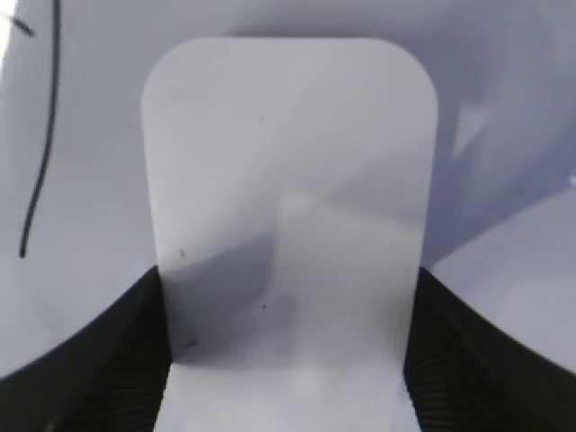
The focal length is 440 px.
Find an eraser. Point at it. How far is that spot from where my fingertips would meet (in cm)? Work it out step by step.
Where the fingertips would meet: at (285, 292), depth: about 12.1 cm
Eraser: at (288, 180), depth: about 9.8 cm
Ahead = object depth - fingertip depth = 9.8 - 12.1 = -2.3 cm
Right of the fingertips: about 0.1 cm
Down from the fingertips: about -3.0 cm
Total distance = sqrt(ahead^2 + right^2 + down^2) = sqrt((-2.3)^2 + 0.1^2 + (-3.0)^2) = 3.8 cm
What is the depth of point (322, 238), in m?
0.102
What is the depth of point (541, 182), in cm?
13.9
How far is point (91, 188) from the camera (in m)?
0.147
